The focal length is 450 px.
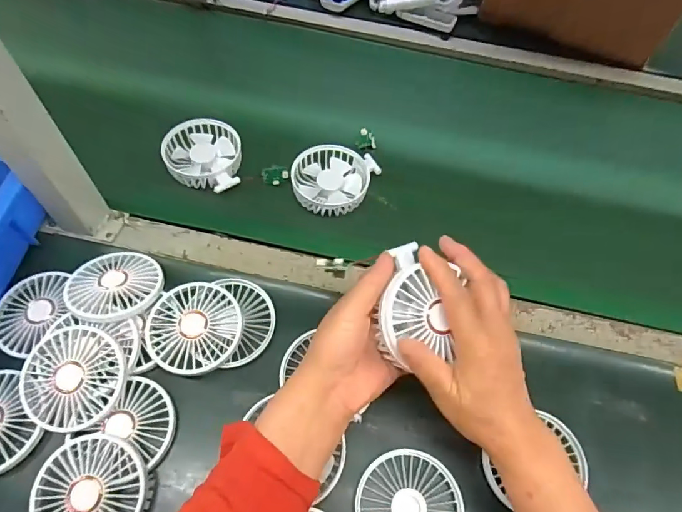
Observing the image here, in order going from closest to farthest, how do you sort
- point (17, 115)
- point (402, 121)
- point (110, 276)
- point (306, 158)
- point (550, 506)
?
point (550, 506) < point (17, 115) < point (110, 276) < point (306, 158) < point (402, 121)

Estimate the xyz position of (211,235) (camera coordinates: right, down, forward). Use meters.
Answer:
(-0.144, -0.023, 0.504)

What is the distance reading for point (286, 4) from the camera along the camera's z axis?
72.0 centimetres

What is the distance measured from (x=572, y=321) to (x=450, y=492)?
0.704 ft

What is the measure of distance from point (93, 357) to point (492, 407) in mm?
340

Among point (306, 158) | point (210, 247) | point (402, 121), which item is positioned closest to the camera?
point (210, 247)

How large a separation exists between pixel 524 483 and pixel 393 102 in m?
0.634

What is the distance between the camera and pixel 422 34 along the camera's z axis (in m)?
0.716

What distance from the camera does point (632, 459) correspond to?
0.410m

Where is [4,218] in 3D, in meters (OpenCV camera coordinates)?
(-0.311, -0.034, 0.420)

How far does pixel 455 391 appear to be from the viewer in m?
0.329

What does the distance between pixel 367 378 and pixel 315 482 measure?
85mm

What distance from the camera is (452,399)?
330 millimetres

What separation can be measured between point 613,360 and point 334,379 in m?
0.298

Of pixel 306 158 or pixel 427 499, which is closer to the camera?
pixel 427 499

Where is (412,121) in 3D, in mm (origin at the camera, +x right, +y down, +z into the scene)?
(127, -237, 802)

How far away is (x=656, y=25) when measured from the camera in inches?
24.39

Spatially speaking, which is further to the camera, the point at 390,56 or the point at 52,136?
the point at 390,56

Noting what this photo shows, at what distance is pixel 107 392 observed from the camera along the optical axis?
403 mm

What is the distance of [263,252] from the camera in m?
0.499

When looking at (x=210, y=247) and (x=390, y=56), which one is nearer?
(x=210, y=247)

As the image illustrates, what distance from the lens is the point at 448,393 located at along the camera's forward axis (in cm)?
32.9

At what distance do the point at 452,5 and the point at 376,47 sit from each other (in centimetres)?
13.0
